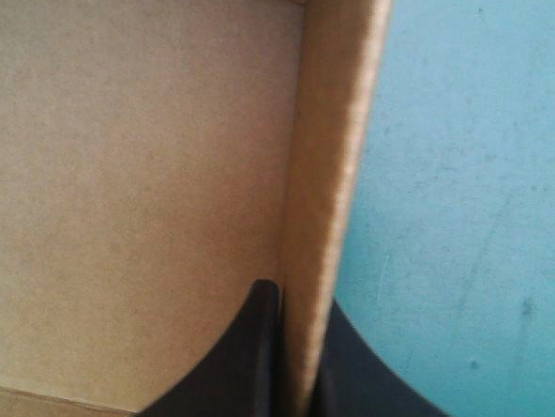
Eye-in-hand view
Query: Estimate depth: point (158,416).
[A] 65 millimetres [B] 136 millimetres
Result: [A]
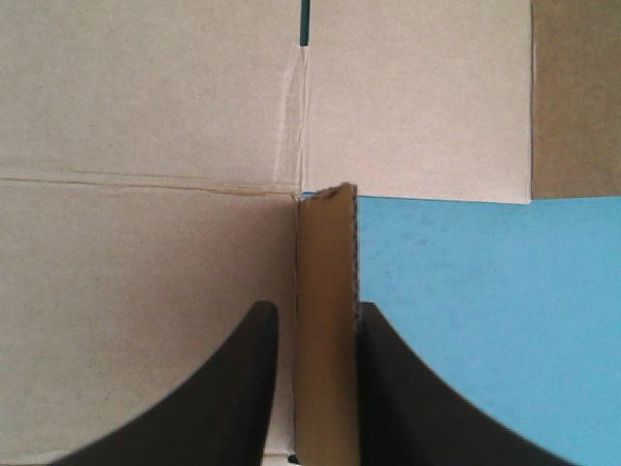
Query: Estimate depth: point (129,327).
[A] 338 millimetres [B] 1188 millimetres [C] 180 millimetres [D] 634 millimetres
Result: [C]
